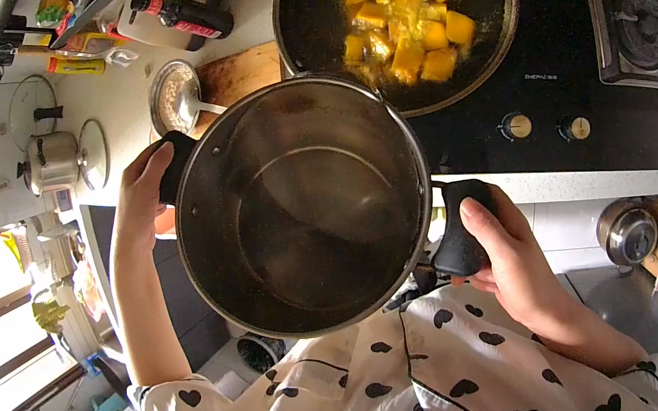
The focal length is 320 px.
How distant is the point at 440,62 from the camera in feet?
1.110

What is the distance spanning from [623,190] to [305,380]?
577 millimetres

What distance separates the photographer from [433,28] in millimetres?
326

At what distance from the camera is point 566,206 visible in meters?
1.061

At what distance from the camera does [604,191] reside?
40.4 centimetres

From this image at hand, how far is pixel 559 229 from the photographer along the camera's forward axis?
105.2cm

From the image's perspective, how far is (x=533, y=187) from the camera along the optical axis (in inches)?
17.90

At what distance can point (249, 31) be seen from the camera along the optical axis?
1.881 feet

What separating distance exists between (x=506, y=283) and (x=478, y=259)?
3.1cm

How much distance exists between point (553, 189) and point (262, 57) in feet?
1.890

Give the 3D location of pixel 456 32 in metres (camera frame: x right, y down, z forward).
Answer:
(0.149, -0.207, 0.322)

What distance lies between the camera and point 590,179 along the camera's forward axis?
41.2 cm

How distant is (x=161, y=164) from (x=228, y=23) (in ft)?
1.432

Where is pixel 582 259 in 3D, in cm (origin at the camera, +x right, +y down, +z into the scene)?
(99.0, 24.4, 97.3)

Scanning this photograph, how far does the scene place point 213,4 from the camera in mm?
556

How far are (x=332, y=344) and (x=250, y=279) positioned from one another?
0.512 feet

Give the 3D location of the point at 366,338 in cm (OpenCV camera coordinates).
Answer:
(3.8, 15.2, 34.2)
